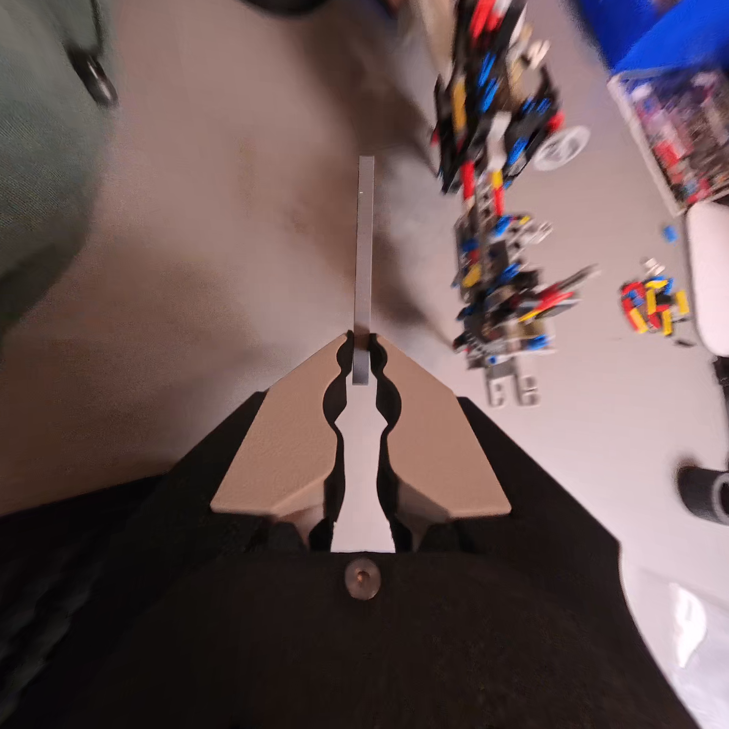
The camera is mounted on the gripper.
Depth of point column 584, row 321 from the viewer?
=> It's roughly 10.6 inches from the lens.
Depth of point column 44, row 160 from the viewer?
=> It's roughly 5.6 inches from the lens.
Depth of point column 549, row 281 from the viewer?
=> It's roughly 10.5 inches from the lens.
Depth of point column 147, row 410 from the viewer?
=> It's roughly 7.0 inches from the lens.
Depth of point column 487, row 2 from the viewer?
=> It's roughly 5.9 inches from the lens.
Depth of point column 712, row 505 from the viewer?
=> It's roughly 9.6 inches from the lens.
